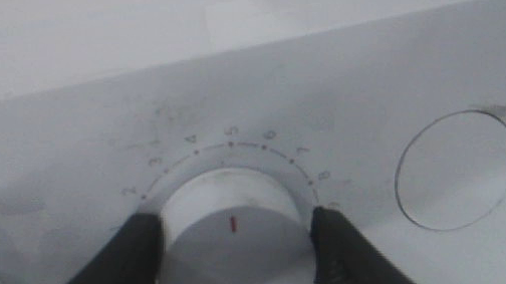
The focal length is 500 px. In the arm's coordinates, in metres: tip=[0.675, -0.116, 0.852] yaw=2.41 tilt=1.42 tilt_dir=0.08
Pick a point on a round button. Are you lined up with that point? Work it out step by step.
Round button: pixel (455, 172)
Where the gripper would land, going straight down: (232, 251)
Error right in the image ≈ -0.008 m (measured parallel to the ground, though from here the point appears right of the landing spot)
Error up in the image ≈ -0.006 m (measured parallel to the ground, though from here the point appears above the landing spot)
Image right, in the arm's axes = (cos(yaw), sin(yaw)) = (cos(2.41), sin(2.41)) = (-0.744, 0.668)
Image up, in the arm's axes = (-sin(yaw), cos(yaw)) = (-0.668, -0.744)
Move = error right × image right + error up × image up = -0.008 × (-0.744, 0.668) + (-0.006) × (-0.668, -0.744) = (0.010, -0.001) m
New position = tip + move = (0.675, -0.116) + (0.010, -0.001) = (0.685, -0.117) m
Distance to move = √(0.010² + (-0.001)²) = 0.010 m
Lined up (within 0.02 m)? 0.010 < 0.02, so yes
